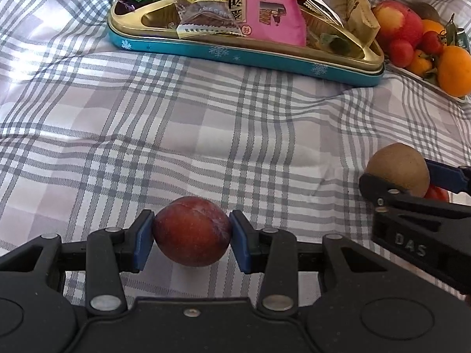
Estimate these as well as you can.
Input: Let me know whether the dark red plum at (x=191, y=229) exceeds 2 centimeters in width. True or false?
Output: True
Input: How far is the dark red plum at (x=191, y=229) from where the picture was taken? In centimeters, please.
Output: Relative to the camera, the dark red plum at (x=191, y=229) sits at a depth of 12.7 centimeters.
